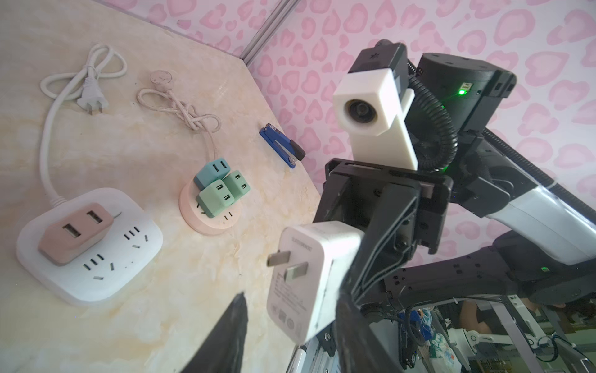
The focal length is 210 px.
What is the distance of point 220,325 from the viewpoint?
0.073 meters

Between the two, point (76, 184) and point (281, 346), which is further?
point (281, 346)

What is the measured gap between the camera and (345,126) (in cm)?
14.3

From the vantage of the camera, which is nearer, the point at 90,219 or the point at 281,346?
the point at 90,219

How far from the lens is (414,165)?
0.161 metres

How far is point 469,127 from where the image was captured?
0.186 m

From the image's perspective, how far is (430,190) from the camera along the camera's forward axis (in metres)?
0.153

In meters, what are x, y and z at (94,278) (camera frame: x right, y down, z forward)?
(-0.192, 0.084, 0.204)

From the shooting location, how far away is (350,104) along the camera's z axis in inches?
5.16

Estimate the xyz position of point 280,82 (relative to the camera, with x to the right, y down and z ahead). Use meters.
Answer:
(-0.034, -0.363, 0.776)

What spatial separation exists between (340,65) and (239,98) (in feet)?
1.126

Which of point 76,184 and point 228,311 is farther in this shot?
point 76,184

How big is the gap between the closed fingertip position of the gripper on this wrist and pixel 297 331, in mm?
26

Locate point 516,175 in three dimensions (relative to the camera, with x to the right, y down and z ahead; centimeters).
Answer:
(24.3, -1.1, 22.3)

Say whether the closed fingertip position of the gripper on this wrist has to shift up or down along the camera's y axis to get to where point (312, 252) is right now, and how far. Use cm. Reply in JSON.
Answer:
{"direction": "up", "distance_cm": 2.0}

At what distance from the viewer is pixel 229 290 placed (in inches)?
13.11

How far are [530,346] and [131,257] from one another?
0.943 metres

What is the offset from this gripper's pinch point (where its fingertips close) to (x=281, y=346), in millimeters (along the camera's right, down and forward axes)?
(-14, 206, 265)

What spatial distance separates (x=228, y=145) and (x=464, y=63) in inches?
16.90

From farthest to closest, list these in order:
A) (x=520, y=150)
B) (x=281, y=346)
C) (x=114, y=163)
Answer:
1. (x=520, y=150)
2. (x=281, y=346)
3. (x=114, y=163)

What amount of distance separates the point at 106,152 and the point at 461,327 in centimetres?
157.3

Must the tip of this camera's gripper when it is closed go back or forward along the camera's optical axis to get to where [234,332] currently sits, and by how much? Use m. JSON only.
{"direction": "back", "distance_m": 0.022}

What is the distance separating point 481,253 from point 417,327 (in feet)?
1.619

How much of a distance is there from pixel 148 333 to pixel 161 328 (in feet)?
0.043

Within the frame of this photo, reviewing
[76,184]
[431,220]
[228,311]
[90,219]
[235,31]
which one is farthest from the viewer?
[235,31]

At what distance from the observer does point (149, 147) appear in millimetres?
340

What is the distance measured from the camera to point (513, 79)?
16.7 cm
